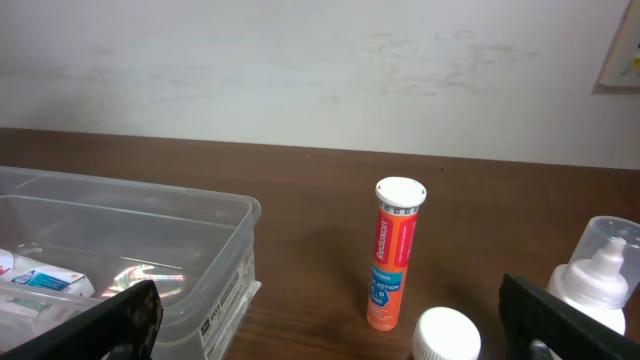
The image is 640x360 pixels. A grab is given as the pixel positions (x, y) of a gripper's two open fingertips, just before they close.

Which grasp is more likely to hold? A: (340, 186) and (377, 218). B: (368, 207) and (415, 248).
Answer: B

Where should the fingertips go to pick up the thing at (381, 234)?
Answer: [[358, 216], [435, 230]]

